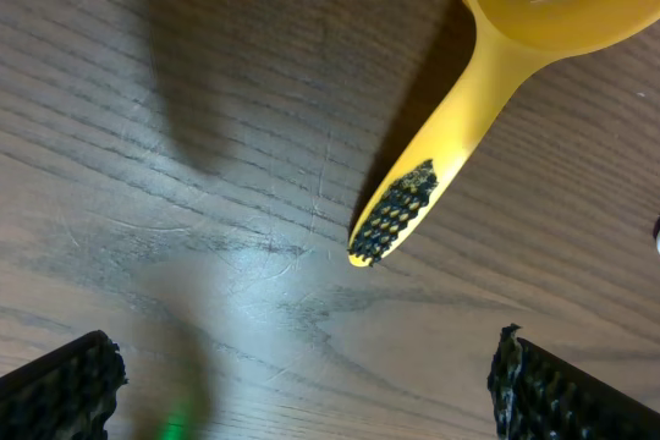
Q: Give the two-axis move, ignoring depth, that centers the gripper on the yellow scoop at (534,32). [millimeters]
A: right: 58 mm, up: 71 mm
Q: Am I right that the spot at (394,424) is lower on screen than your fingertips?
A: yes
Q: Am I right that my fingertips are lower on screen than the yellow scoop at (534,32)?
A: yes
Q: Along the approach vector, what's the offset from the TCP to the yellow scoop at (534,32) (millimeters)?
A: 40 mm
